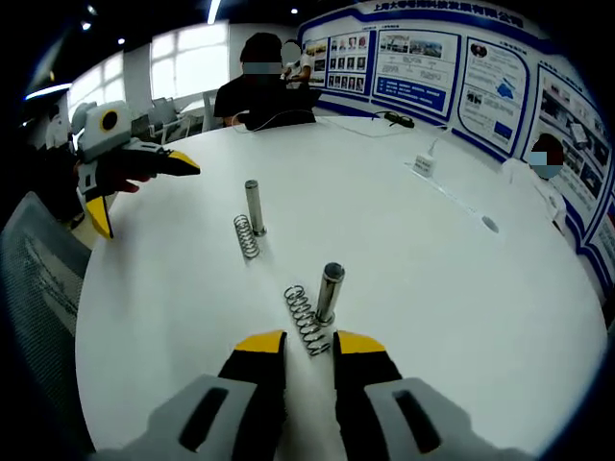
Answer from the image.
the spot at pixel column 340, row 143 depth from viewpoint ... 433 mm
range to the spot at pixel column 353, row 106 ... 2600 mm
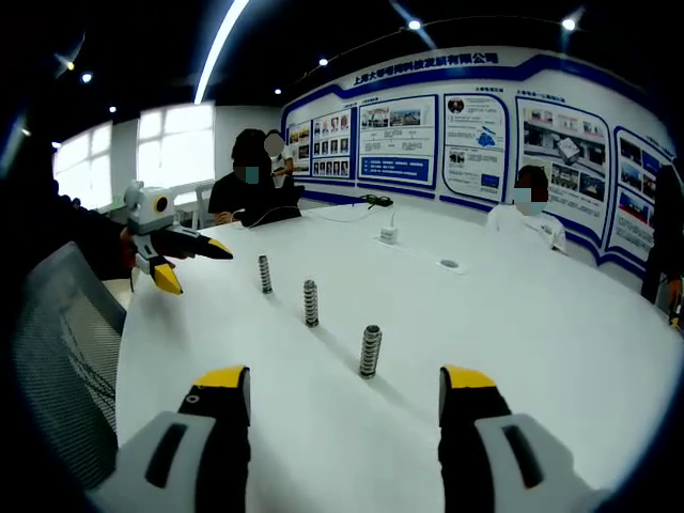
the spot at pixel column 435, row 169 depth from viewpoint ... 2064 mm
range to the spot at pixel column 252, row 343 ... 227 mm
